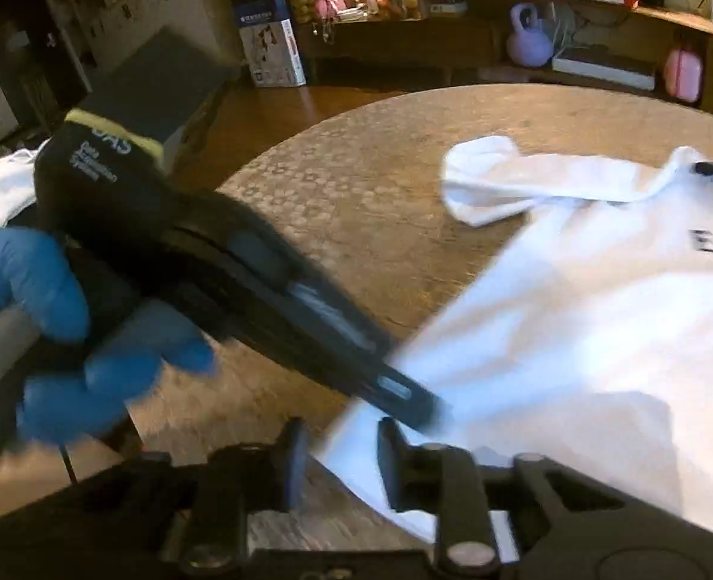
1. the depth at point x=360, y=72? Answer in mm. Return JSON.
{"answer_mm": 2244}
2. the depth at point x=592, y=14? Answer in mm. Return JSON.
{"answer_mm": 1366}
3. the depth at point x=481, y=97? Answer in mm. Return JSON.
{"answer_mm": 581}
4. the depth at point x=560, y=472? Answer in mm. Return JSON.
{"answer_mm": 79}
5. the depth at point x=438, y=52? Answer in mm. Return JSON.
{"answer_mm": 1705}
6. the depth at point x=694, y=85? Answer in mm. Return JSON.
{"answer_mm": 1033}
